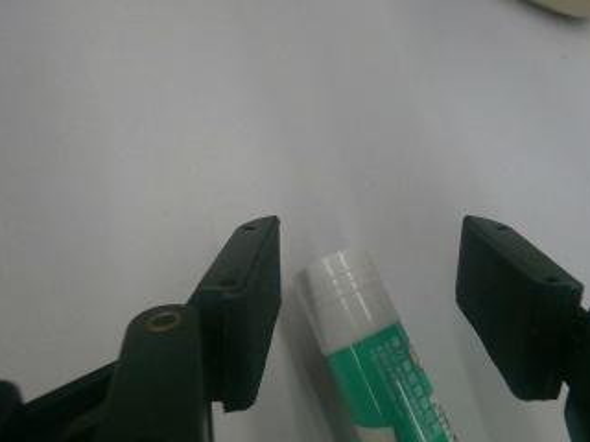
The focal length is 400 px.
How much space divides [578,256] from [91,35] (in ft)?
0.692

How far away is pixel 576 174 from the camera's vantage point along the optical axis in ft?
0.539

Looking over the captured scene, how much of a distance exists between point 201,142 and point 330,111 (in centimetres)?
5.2

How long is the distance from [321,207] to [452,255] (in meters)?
0.052

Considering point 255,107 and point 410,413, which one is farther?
point 255,107

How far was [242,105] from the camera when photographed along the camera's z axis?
158 millimetres

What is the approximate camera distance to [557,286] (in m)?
0.062

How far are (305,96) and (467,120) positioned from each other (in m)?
0.071

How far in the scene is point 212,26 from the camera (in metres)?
0.170

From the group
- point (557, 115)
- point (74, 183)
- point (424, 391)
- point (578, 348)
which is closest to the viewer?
point (578, 348)

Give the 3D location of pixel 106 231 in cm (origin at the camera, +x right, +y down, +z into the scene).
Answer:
(-6.1, 0.3, 13.6)

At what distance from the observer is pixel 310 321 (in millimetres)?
120

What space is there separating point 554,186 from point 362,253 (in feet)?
0.336

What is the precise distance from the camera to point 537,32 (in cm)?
19.2

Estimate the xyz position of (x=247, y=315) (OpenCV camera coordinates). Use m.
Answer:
(-0.008, 0.016, 0.070)

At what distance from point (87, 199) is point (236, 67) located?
0.249ft

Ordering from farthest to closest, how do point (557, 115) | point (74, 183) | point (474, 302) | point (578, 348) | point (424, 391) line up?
point (557, 115) > point (74, 183) > point (424, 391) > point (474, 302) > point (578, 348)

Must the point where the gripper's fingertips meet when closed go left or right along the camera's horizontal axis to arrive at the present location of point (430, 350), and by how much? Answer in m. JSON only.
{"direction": "right", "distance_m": 0.028}

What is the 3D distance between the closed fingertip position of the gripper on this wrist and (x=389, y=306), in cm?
2.1

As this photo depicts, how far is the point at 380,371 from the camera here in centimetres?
10.6

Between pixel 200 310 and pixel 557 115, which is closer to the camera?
pixel 200 310

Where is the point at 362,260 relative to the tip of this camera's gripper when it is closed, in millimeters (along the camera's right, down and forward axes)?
(2, 5, 5)

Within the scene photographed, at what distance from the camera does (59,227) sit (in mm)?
135

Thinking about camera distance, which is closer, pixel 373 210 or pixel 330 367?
pixel 330 367

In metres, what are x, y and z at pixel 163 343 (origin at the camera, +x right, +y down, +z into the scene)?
(-0.020, 0.019, 0.062)

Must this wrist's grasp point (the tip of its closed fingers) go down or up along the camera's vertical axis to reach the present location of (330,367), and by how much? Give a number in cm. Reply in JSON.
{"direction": "down", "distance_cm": 3.5}

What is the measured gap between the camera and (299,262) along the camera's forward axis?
13.8cm
